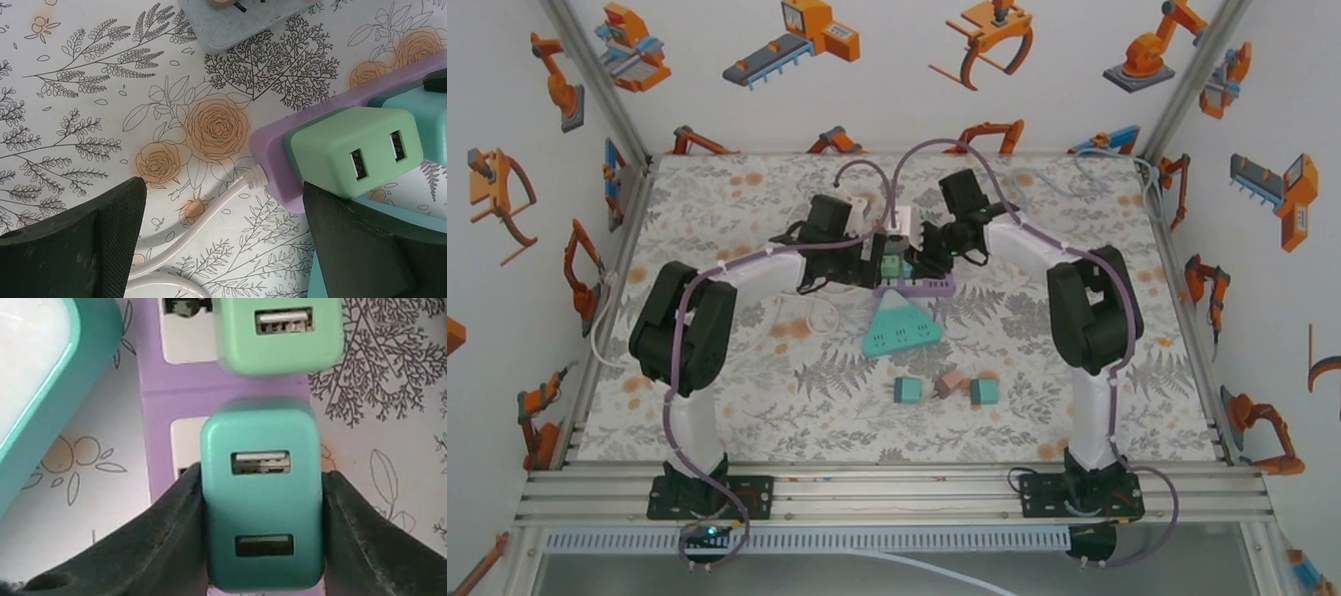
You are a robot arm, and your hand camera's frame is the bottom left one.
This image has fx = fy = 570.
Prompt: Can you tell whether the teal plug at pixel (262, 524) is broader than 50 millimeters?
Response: No

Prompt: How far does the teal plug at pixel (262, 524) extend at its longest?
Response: I'd guess 41 millimeters.

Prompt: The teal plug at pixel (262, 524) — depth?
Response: Around 122 millimeters.

